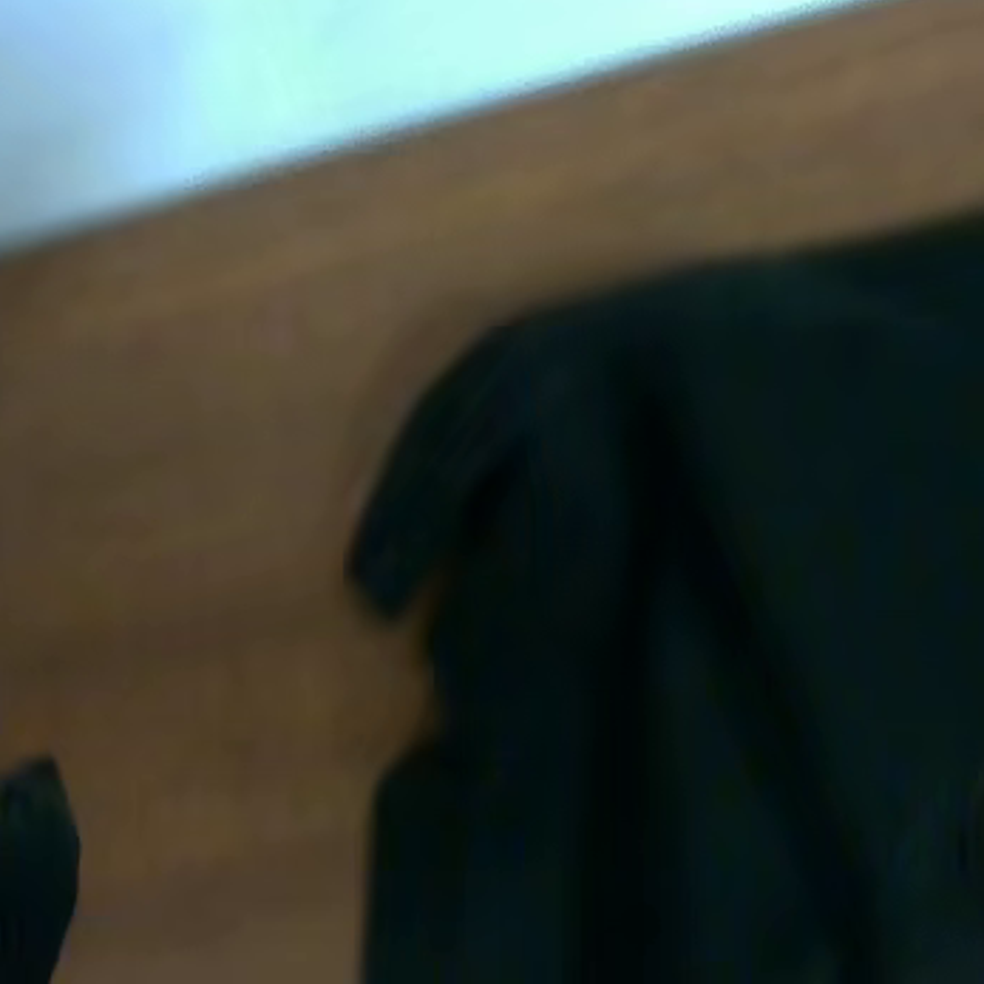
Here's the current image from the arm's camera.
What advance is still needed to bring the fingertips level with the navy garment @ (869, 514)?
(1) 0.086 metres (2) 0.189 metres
(1) 0.086 metres
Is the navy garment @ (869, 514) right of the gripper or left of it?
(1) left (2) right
(2) right
